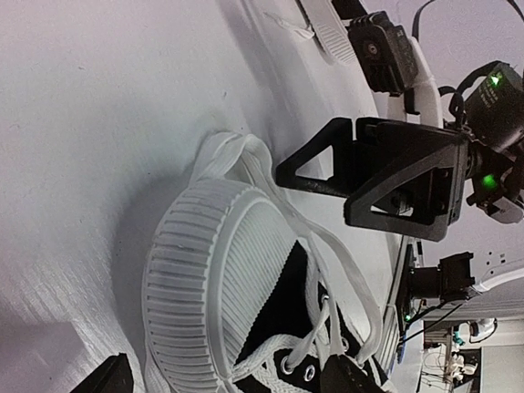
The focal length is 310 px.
> Where in the image can you see the toe cap? If it isn't there, say N/A.
221,274
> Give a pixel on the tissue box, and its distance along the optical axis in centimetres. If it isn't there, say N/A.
N/A
